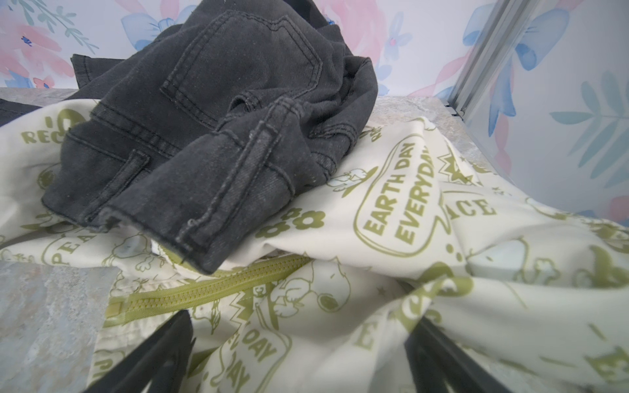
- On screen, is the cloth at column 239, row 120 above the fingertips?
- Yes.
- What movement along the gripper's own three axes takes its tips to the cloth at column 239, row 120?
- Left: 2.8 cm / up: 6.9 cm / forward: 5.4 cm.
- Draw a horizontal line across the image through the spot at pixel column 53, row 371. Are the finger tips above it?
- Yes.
